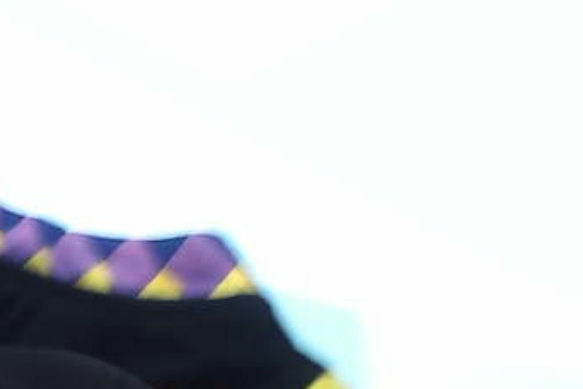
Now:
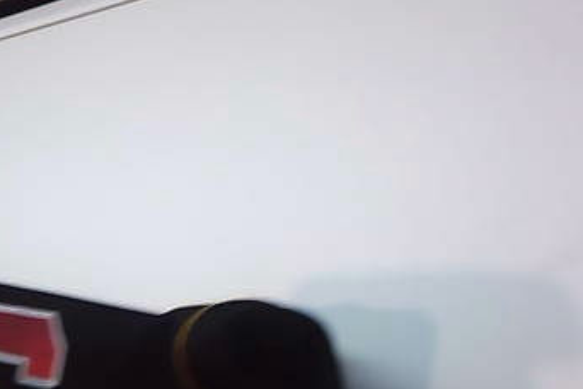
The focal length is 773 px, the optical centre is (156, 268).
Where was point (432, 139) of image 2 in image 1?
out of view
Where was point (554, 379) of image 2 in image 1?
out of view
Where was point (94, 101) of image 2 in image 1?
out of view
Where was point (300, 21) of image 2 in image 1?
out of view
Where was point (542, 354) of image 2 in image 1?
out of view
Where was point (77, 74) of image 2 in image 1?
out of view
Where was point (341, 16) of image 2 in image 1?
out of view
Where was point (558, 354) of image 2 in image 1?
out of view
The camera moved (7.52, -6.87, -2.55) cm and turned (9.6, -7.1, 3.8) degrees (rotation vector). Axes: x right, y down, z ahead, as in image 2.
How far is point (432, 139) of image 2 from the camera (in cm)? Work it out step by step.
Same point in image 1: out of view, so can't triangulate
Estimated depth ≈ 26.6 cm
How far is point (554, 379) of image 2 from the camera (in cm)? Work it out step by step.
Same point in image 1: out of view, so can't triangulate
Estimated depth ≈ 22.1 cm
